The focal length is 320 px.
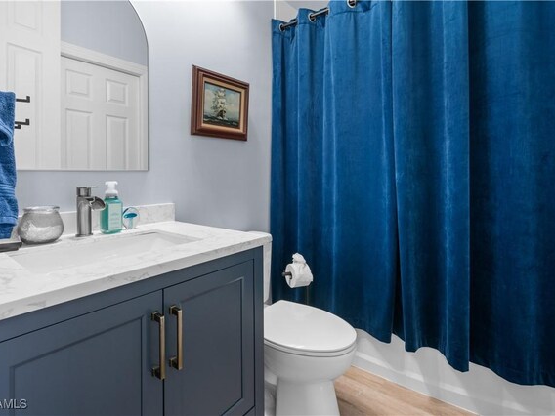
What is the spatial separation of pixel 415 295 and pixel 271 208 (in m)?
0.98

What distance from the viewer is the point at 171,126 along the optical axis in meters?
1.48

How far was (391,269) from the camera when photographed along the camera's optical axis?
159cm

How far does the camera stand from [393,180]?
1.58 metres

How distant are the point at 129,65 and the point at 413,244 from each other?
4.74 ft

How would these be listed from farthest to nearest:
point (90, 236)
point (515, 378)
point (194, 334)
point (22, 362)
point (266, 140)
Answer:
point (266, 140) → point (515, 378) → point (90, 236) → point (194, 334) → point (22, 362)

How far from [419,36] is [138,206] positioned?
1.48m

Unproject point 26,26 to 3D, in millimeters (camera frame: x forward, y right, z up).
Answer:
(1021, -797, 576)

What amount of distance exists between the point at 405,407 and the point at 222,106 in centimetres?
173

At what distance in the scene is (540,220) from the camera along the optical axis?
1297mm

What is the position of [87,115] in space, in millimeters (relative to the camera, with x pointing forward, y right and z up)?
(1182, -697, 339)

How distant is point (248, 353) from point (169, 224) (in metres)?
0.65

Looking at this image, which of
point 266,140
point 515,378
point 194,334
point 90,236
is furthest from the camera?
point 266,140

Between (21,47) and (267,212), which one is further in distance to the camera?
(267,212)

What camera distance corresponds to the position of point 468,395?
152cm

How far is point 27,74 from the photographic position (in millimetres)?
1028

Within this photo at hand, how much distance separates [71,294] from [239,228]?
1.30m

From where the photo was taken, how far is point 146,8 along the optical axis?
52.6 inches

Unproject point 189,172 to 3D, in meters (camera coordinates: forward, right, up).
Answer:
(1.57, -0.43, 0.17)

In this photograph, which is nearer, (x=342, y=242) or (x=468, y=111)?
(x=468, y=111)

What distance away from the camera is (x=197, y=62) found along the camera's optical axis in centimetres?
158

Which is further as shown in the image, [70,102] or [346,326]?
[346,326]

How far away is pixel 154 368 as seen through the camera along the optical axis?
774mm
